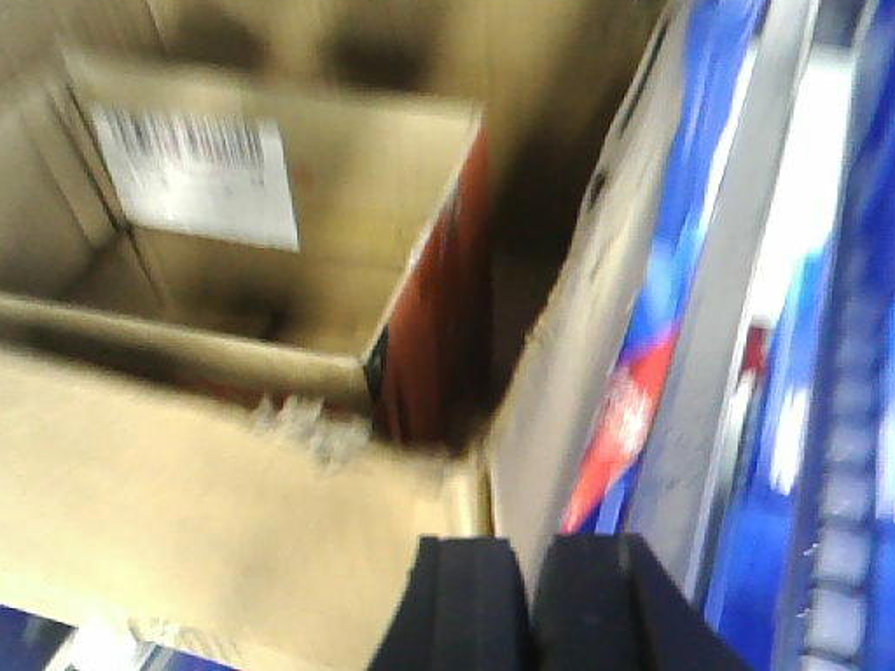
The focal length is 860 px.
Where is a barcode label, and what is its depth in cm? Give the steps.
Location: (200, 173)
Endpoints: (104, 160), (291, 187)
Span in the image = √((291 − 104)² + (187 − 160)²) = 189 px
Physical span ≈ 9.8 cm
Distance from the camera = focal length × physical span / span in the image = 860 × 9.8 / 189 = 44.6 cm
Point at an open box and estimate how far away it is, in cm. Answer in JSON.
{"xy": [235, 481], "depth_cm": 24.1}
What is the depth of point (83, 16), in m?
0.432
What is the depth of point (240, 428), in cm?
22.0
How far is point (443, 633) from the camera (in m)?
0.090
